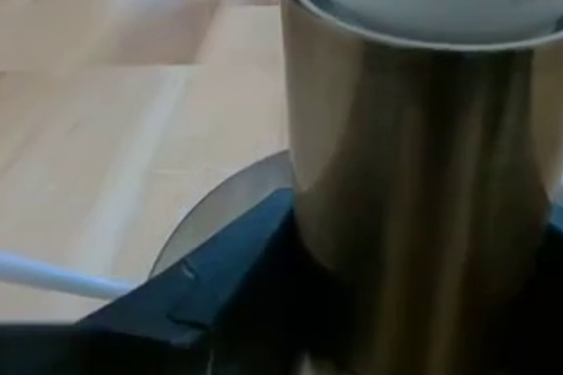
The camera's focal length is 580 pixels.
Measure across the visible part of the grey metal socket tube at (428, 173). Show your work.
Physical size ≈ 3.6 cm
Endpoints: (292, 161), (557, 185)
Apparent size = √((557 − 292)² + (185 − 161)²) = 266 px
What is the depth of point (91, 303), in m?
0.134
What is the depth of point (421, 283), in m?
0.078
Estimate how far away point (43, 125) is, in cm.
19.3
